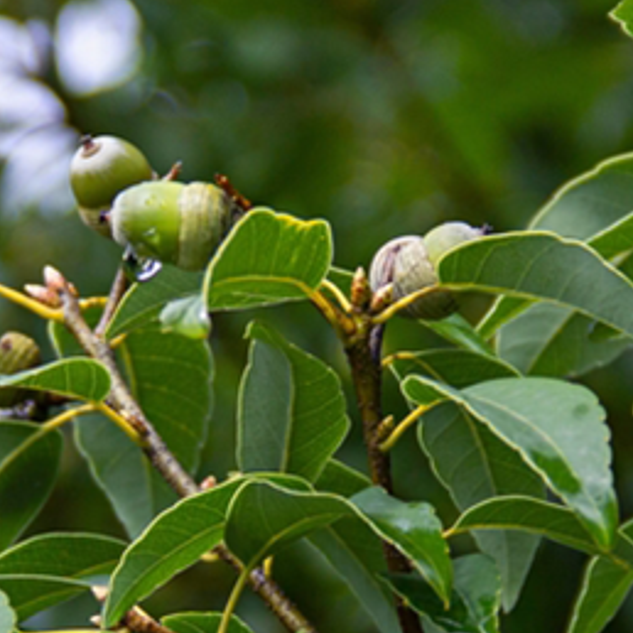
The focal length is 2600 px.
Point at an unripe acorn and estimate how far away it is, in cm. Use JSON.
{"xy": [172, 222], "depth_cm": 37.2}
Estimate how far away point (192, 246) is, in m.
0.373
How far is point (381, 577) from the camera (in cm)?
36.5
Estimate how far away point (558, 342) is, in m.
0.422
